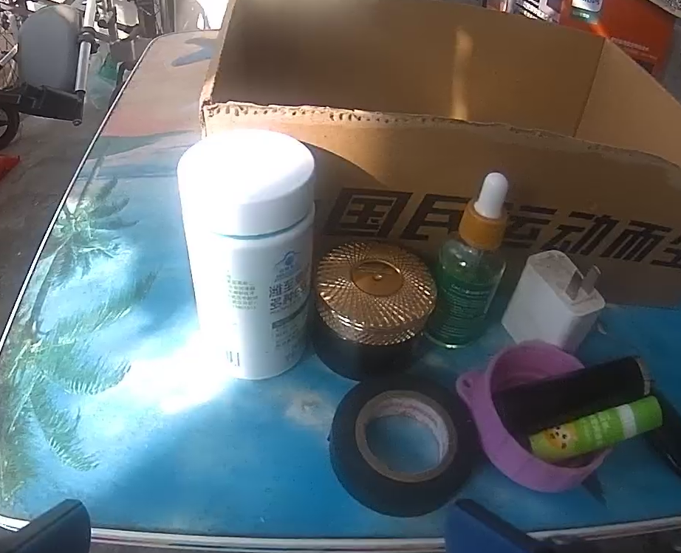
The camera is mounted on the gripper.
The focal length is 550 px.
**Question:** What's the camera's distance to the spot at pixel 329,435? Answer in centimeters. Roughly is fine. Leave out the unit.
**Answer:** 23

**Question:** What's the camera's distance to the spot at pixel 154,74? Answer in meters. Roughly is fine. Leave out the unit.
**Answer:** 0.52

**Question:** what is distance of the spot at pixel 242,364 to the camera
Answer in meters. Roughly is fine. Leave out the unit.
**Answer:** 0.26

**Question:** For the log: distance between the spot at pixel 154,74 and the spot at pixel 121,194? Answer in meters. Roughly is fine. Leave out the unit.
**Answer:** 0.21

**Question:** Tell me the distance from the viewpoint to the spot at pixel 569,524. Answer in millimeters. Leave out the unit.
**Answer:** 224

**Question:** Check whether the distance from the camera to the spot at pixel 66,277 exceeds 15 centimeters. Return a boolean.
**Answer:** True

